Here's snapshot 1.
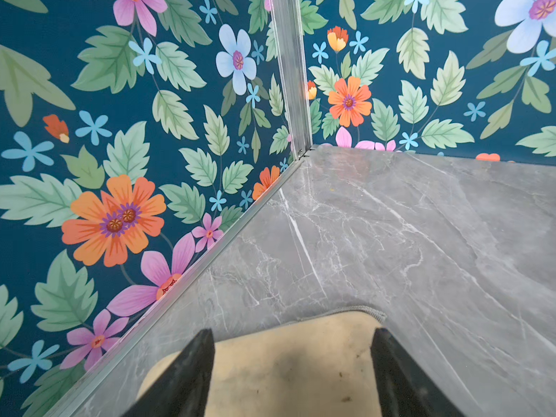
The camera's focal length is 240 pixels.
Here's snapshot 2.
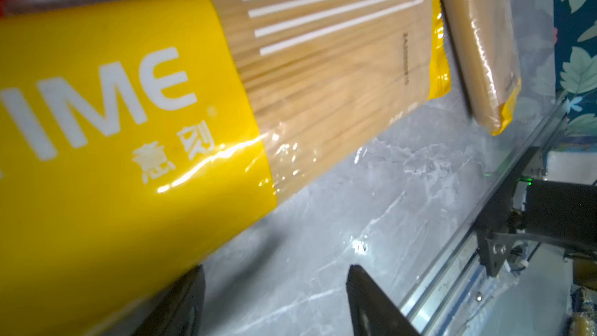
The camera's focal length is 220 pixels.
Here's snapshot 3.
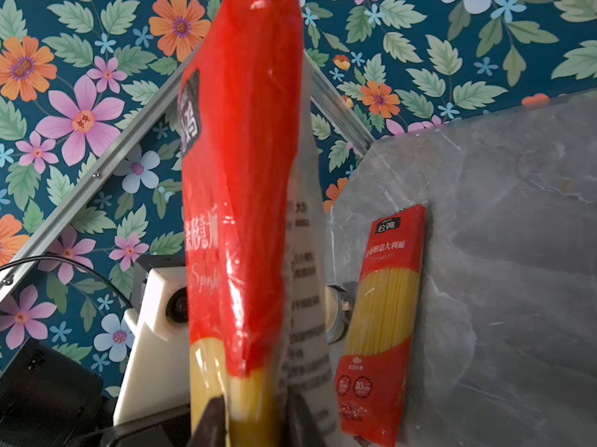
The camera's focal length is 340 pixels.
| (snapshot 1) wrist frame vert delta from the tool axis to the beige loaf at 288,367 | 64 millimeters down. |
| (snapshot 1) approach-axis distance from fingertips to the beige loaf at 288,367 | 30 millimeters. |
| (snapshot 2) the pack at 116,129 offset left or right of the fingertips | 42 millimeters left. |
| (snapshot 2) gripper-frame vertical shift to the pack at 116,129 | 66 millimeters up. |
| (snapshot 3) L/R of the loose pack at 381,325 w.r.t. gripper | Right. |
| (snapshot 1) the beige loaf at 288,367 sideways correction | 3 millimeters left. |
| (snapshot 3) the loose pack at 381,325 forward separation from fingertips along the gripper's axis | 228 millimeters. |
